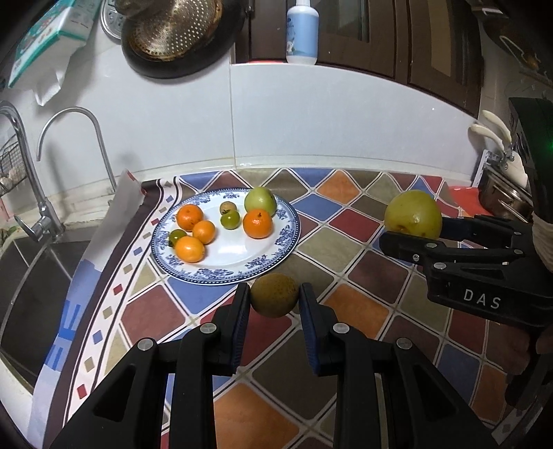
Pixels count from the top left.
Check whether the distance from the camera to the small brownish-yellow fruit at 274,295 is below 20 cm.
Yes
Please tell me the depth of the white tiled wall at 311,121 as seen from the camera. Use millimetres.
358 mm
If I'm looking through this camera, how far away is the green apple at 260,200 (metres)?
0.302 m
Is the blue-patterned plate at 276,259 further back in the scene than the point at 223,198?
No
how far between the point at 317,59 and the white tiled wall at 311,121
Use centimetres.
13.3 cm
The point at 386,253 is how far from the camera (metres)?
0.146 m
